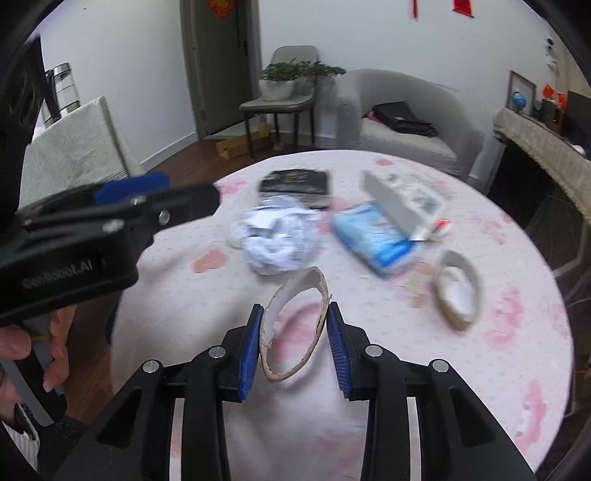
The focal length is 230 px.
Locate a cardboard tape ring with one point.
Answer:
(295, 326)

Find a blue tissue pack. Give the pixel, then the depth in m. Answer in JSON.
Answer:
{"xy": [373, 236], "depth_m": 0.168}

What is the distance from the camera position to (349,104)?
75.3 cm

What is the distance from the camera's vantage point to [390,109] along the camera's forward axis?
39.39 inches

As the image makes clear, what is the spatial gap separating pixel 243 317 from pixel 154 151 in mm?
2149

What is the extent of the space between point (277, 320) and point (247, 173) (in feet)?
0.70

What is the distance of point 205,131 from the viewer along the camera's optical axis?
204.6 cm

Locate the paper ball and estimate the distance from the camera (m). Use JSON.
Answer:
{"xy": [277, 235], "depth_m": 0.154}

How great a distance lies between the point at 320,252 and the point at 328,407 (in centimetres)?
12.0

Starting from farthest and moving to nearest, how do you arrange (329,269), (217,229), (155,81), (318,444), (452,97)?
(155,81) → (452,97) → (217,229) → (329,269) → (318,444)

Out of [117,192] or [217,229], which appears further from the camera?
[217,229]

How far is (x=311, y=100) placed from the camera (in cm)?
117.4

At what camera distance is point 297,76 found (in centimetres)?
107.7

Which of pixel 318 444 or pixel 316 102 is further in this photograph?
pixel 316 102

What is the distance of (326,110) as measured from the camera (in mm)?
1404

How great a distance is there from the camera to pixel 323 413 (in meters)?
0.10

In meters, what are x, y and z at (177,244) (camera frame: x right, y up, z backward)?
(-0.115, 0.005, -0.201)

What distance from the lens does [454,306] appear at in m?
0.13

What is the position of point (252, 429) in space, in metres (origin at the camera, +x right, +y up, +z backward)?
(-0.024, -0.101, -0.096)

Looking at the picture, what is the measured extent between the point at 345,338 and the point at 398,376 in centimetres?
2.9
